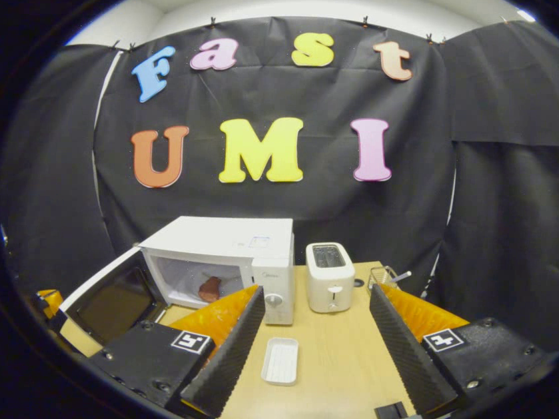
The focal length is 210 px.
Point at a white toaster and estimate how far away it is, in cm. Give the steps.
Pixel: (328, 261)
Edge pixels: (308, 278), (354, 276)
Span in pixels = sqrt((354 - 308)**2 + (278 - 276)**2) = 46 px
True span ~ 12.1 cm
Distance from the camera = focal length * true span / span in pixels = 210 * 12.1 / 46 = 55.2 cm
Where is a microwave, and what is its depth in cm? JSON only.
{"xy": [230, 249], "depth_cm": 47.6}
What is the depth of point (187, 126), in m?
0.773
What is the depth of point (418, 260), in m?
0.993
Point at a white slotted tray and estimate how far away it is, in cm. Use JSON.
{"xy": [281, 351], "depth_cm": 39.7}
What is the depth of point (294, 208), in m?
0.905
